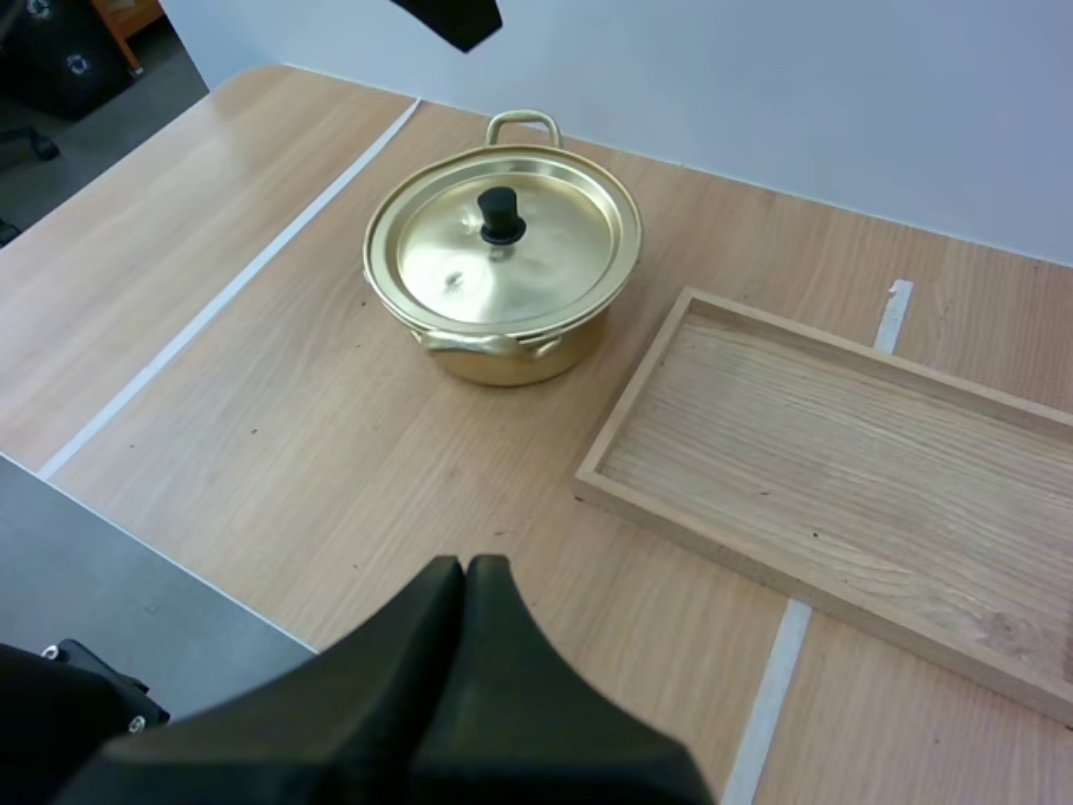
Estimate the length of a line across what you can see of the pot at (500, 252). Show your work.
Real span ≈ 16.6 cm
Edge pixels: (431, 165), (594, 346)
Span in pixels = √((594 − 431)² + (346 − 165)²) = 244 px
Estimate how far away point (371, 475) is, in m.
0.39
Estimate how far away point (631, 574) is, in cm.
34.8
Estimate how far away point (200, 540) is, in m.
0.38
